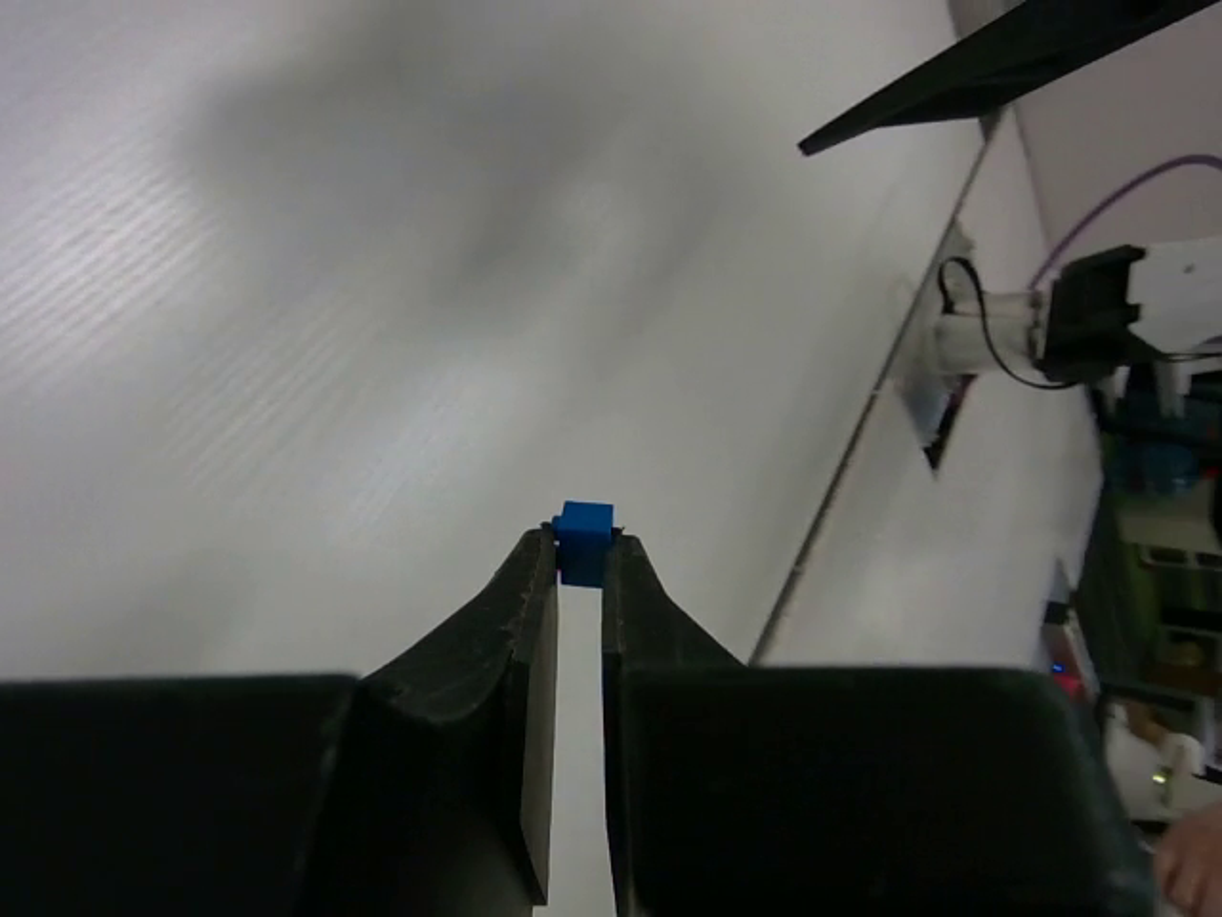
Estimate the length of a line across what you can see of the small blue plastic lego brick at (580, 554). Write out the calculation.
Physical span ≈ 1.6 cm
Opposite edges: (578, 584), (585, 502)
Apparent span = √((585 - 578)² + (584 - 502)²) = 82 px
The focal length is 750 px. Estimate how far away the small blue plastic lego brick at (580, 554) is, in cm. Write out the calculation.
Distance from the camera = focal length × physical span / apparent span = 750 × 1.6 / 82 = 14.6 cm
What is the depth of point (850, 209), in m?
0.54
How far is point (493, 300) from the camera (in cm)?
32.0
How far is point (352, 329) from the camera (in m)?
0.28
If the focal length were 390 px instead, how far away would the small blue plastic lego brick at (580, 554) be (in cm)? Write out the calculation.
Distance from the camera = focal length × physical span / apparent span = 390 × 1.6 / 82 = 7.6 cm
